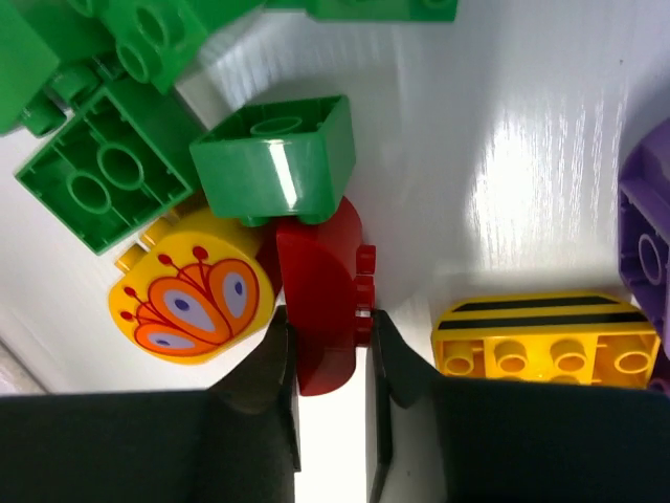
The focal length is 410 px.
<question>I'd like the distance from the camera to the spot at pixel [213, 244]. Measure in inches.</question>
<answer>about 4.2 in</answer>
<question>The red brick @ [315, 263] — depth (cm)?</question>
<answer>about 10.6 cm</answer>
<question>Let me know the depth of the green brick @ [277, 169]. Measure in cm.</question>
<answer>about 9.0 cm</answer>
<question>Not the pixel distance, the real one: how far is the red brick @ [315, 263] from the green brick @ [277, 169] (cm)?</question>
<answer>about 2.7 cm</answer>
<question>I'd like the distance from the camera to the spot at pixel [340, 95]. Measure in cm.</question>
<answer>about 10.5 cm</answer>
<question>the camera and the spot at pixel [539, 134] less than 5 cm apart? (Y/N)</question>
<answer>N</answer>
